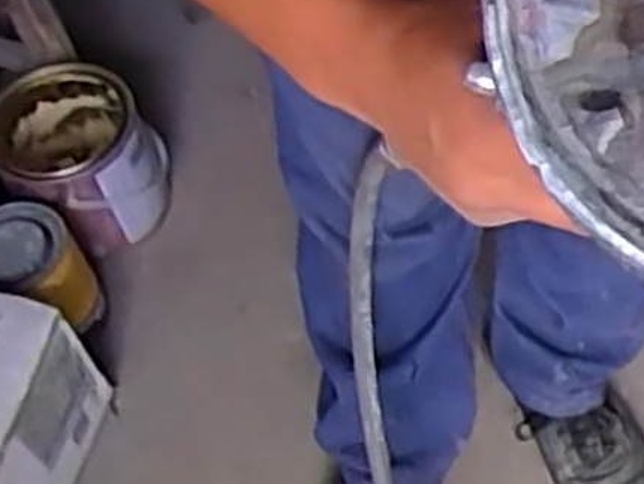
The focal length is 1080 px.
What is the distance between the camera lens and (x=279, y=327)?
3.932 feet

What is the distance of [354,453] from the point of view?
0.963 meters

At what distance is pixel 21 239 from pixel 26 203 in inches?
1.96

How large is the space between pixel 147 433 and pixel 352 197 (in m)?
0.492

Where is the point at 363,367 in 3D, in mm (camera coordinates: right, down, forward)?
(29, 89, 771)

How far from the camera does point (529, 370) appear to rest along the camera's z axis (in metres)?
0.970

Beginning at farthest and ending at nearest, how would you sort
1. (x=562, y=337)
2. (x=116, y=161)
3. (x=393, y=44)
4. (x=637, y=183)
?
(x=116, y=161), (x=562, y=337), (x=393, y=44), (x=637, y=183)

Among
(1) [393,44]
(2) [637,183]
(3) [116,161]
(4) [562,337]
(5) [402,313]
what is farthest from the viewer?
(3) [116,161]

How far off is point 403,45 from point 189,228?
895 millimetres

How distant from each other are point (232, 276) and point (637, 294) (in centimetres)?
46.2

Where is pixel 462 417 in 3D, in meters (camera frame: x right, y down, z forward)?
(0.123, 0.154, 0.946)

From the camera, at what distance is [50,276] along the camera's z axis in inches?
43.23

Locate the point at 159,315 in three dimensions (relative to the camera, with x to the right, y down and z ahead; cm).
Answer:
(-17.4, 7.9, 119.5)

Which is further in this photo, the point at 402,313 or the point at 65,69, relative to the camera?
the point at 65,69

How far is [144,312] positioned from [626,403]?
525 mm

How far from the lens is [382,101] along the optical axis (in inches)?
15.62

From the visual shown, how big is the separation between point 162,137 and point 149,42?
0.157m

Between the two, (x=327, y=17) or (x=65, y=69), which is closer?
(x=327, y=17)

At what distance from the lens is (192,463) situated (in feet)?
3.584

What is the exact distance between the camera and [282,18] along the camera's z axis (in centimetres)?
41.2

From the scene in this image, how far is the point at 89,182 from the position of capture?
115.7 centimetres

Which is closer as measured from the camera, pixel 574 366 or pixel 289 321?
pixel 574 366

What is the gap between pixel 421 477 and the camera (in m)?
0.957
